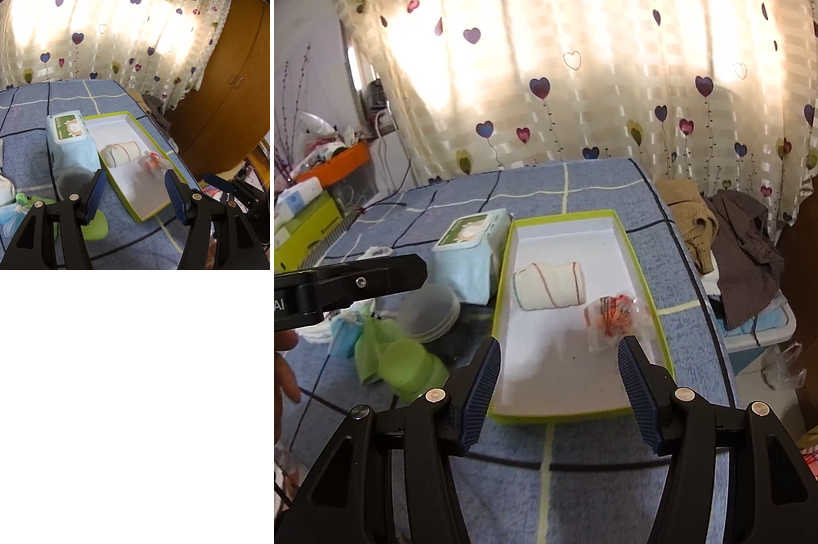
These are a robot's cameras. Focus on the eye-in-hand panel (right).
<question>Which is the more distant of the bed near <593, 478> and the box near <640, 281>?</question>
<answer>The box.</answer>
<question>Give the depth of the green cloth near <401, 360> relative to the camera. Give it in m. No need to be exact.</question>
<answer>0.20 m.</answer>
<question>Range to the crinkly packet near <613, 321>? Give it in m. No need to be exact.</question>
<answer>0.24 m.</answer>
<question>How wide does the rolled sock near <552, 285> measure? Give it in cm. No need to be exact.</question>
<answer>5 cm.</answer>
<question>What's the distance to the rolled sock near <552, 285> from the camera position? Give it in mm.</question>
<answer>272 mm.</answer>
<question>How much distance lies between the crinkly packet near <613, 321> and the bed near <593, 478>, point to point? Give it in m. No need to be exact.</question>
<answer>0.14 m.</answer>
